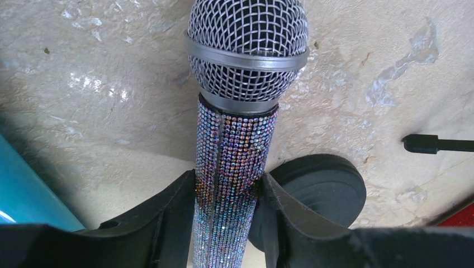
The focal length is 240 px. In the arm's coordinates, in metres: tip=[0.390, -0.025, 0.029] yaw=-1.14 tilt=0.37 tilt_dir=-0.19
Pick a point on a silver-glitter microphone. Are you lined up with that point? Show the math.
Silver-glitter microphone: pixel (246, 36)
Going straight down, the gripper lands at: (227, 175)
Offset right in the picture ≈ 0.002 m
Offset up in the picture ≈ 0.085 m
Picture right, in the arm's axes = (cos(yaw), sin(yaw)) = (cos(-1.14), sin(-1.14)) = (0.418, -0.909)
Picture up, in the arm's axes = (-sin(yaw), cos(yaw)) = (0.909, 0.418)
Move = offset right × picture right + offset up × picture up = 0.002 × (0.418, -0.909) + 0.085 × (0.909, 0.418) = (0.078, 0.034) m
New position = tip + move = (0.390, -0.025) + (0.078, 0.034) = (0.468, 0.009) m
Distance to move = √(0.078² + 0.034²) = 0.085 m
Lined up (within 0.02 m)? 0.085 ≥ 0.02, so no
